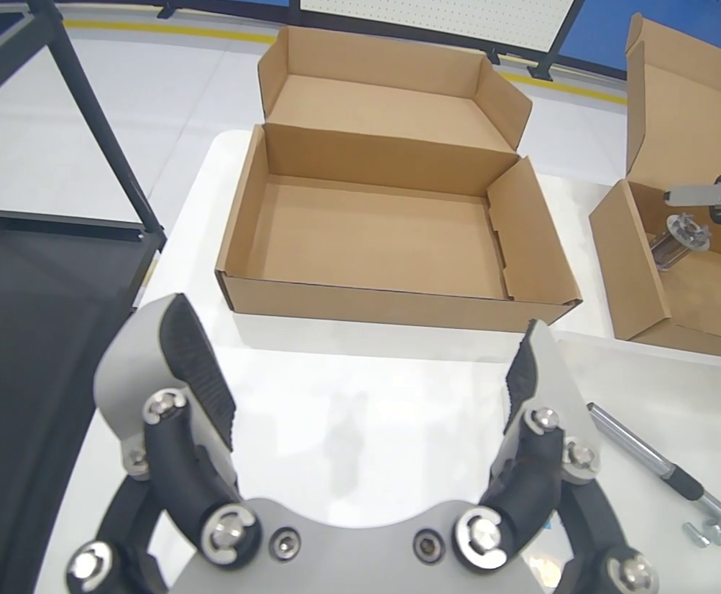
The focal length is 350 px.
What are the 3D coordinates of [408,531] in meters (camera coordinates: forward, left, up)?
(0.061, -0.009, -0.043)

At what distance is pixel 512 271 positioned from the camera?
0.39 m

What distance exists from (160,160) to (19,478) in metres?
1.20

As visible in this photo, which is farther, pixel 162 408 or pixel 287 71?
pixel 287 71

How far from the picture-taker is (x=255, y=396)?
0.29 meters

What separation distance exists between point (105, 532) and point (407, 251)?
0.37 meters

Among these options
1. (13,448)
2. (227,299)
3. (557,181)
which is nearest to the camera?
(227,299)

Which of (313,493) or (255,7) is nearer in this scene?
(313,493)

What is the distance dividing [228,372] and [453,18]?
2138mm

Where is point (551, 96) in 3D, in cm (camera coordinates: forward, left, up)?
(193.1, -106.1, 111.4)

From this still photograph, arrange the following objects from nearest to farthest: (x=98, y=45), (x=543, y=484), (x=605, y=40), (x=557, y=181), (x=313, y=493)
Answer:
(x=543, y=484) < (x=313, y=493) < (x=557, y=181) < (x=98, y=45) < (x=605, y=40)

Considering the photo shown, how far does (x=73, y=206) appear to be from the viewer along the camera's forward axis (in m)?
1.08

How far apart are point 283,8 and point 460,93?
171.0cm

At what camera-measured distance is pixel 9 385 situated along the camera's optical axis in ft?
1.40

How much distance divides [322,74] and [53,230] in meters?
0.58

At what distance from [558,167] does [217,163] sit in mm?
1625

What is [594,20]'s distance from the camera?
5.809 feet

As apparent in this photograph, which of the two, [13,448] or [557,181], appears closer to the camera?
[13,448]

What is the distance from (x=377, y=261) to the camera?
0.39 metres

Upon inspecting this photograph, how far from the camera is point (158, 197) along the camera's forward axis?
115.4 cm

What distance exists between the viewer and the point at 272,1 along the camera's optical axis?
1.66 meters

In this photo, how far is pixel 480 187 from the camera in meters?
0.46

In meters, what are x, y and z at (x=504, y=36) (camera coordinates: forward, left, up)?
(1.809, -0.759, 1.372)
